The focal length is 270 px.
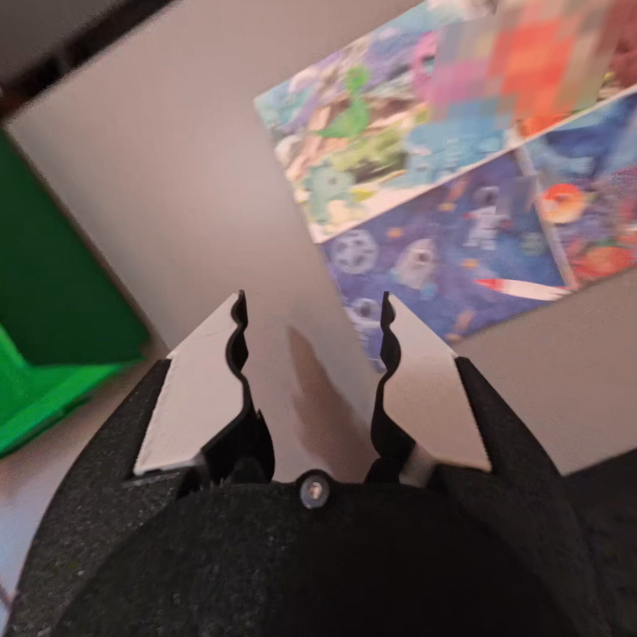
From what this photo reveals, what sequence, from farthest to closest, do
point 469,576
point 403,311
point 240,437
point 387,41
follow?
1. point 387,41
2. point 403,311
3. point 240,437
4. point 469,576

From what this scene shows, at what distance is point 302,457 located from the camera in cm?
23.0

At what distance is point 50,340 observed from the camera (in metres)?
0.141

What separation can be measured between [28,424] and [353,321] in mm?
240

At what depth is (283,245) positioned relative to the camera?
210 mm

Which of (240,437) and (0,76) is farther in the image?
(0,76)

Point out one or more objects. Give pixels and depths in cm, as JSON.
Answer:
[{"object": "green bin", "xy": [58, 275], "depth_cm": 17.3}]

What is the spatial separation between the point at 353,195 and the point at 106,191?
0.638 feet

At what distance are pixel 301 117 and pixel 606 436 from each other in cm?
34.4

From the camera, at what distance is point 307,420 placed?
0.743ft

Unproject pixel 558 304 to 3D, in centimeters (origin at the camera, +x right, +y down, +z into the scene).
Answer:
(18.3, -1.1, 20.4)

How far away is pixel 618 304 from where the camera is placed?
0.661 feet

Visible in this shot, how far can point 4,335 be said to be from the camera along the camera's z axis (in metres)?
0.122

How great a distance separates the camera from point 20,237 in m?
0.164

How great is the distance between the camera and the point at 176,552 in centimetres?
4.4

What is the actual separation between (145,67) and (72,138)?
0.256 feet

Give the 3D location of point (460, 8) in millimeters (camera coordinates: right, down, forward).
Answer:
(98, -213, 184)
